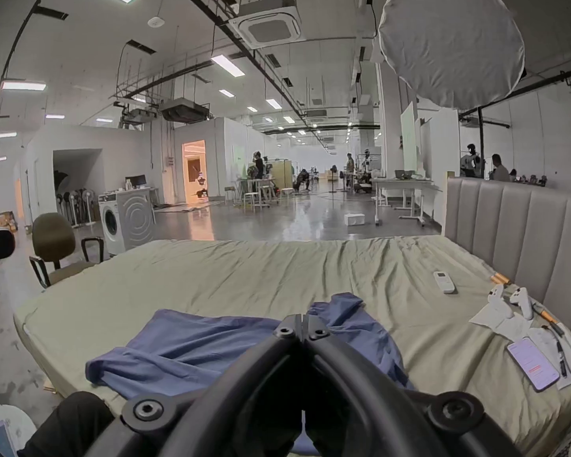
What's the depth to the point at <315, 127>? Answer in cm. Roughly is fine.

About 748 cm.

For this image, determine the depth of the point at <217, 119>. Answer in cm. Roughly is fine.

About 700 cm.

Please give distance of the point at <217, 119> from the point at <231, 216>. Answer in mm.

About 4002 mm.

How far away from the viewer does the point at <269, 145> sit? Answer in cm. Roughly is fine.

About 792 cm.

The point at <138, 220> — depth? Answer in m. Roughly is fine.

About 2.60 m.

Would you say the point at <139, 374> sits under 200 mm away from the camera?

No.

